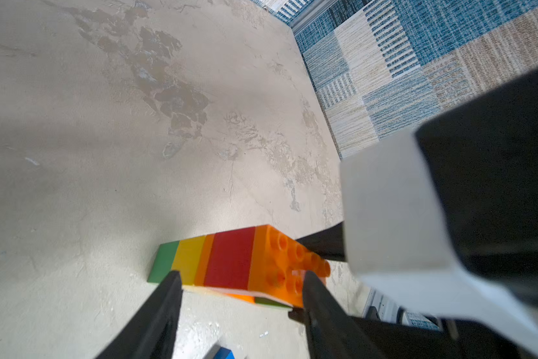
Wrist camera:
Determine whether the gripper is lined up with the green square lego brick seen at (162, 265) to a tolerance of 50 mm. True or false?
false
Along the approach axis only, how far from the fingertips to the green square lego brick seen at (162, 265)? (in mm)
62
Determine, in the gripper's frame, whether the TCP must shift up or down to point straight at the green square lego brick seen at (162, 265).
down
